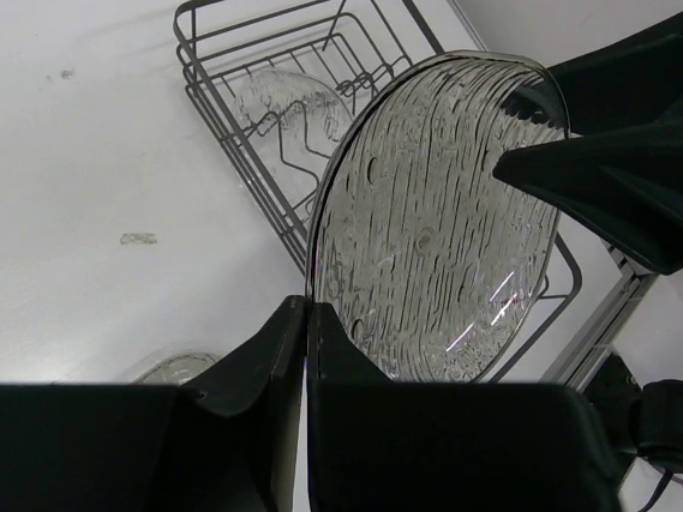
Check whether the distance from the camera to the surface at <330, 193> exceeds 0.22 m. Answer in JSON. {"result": false}
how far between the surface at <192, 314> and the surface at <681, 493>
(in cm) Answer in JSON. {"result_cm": 68.0}
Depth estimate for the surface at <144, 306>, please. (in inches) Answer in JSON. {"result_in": 15.8}
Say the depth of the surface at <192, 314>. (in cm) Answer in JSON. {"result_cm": 41.8}
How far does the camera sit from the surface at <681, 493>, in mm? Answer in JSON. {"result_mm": 637}
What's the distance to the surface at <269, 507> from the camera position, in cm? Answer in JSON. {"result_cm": 7.1}
